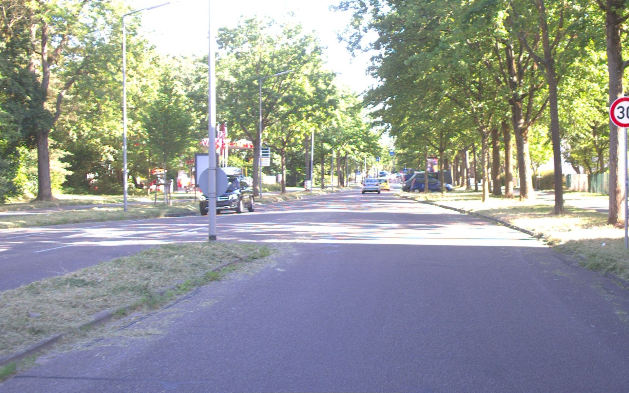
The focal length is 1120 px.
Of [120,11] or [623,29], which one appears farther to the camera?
[120,11]

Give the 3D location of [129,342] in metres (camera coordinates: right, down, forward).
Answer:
(-1.65, 1.34, 10.11)

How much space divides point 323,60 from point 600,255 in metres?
60.8

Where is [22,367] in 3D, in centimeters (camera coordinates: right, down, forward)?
(-221, 133, 855)

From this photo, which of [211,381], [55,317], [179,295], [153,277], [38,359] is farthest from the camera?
[153,277]

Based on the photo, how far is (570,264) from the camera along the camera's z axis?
1943 cm

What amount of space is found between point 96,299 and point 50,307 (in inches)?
34.9

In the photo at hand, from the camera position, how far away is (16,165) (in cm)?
5532

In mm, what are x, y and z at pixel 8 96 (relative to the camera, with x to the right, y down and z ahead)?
(-14714, -4612, 54358)

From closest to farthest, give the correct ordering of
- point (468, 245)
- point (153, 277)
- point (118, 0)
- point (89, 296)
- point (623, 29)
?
1. point (89, 296)
2. point (153, 277)
3. point (468, 245)
4. point (623, 29)
5. point (118, 0)

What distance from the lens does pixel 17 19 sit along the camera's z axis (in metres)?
55.5

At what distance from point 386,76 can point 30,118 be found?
19.9 meters

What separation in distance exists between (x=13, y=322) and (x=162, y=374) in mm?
2254

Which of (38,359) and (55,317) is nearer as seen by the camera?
(38,359)

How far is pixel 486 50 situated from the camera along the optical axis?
1996 inches

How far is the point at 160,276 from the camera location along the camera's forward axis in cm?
1510

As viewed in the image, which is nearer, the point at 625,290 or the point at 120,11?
the point at 625,290

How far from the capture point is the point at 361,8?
170 ft

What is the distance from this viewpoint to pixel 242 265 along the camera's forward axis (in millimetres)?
18007

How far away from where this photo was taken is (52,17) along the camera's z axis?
5263 cm

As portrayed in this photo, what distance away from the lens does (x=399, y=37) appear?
52.4m

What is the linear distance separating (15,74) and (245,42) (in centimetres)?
2548

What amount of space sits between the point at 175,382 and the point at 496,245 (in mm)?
16663
